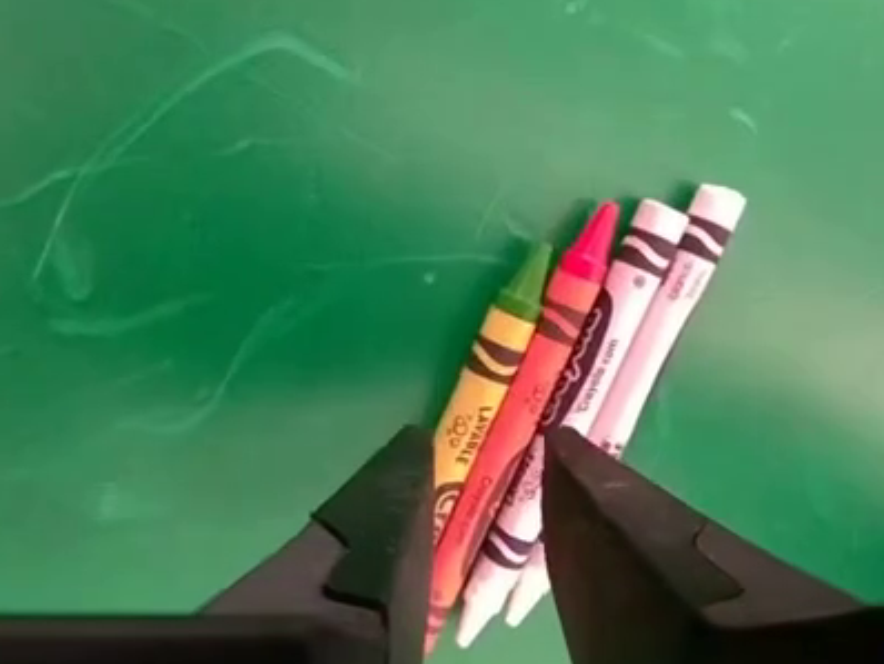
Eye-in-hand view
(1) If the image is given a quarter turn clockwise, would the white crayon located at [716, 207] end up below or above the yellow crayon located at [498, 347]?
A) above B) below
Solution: B
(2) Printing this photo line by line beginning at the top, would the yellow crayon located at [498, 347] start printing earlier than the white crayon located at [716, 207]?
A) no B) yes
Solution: A
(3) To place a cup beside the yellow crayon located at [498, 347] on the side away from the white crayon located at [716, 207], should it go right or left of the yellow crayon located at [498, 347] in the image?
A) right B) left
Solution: B
